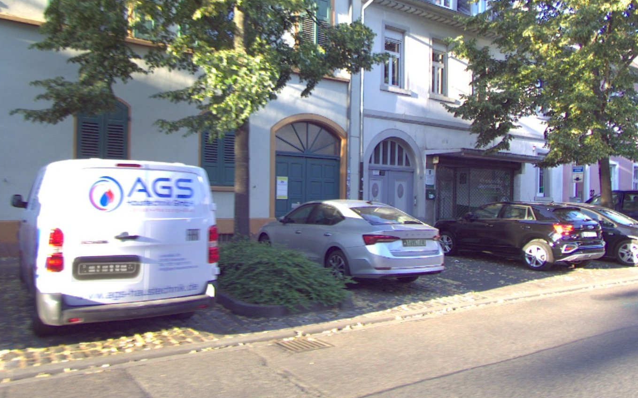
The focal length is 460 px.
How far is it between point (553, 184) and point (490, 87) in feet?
35.1

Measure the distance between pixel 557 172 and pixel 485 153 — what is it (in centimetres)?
773

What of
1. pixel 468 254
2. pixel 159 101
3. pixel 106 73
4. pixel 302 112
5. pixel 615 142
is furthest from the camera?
pixel 615 142

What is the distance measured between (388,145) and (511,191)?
7.16 metres

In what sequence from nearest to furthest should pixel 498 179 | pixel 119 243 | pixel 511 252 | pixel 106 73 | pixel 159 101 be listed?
pixel 119 243 < pixel 106 73 < pixel 159 101 < pixel 511 252 < pixel 498 179

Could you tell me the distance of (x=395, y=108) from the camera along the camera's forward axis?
54.8 feet

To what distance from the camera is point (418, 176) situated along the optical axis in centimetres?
1754

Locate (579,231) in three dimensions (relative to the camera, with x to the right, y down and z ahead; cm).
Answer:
(573, 70, 1094)

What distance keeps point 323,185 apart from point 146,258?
11.1 m

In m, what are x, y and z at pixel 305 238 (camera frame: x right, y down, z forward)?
(-0.27, 0.72, 8.76)

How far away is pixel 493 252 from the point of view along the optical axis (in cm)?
1299

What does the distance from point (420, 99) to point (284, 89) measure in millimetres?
5949

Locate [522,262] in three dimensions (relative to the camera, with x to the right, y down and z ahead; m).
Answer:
(4.72, 1.42, 11.40)

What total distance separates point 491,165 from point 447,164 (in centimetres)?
210

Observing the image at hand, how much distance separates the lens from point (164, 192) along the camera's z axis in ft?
15.2

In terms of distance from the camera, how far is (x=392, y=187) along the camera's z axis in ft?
56.4

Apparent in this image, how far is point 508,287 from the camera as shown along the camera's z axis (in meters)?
8.49

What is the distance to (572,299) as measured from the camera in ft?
25.3

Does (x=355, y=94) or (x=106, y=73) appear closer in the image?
(x=106, y=73)

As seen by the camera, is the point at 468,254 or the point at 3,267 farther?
the point at 468,254

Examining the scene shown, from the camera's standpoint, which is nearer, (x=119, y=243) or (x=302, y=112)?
(x=119, y=243)

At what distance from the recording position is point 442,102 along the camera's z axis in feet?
49.8

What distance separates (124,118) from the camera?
11153 mm
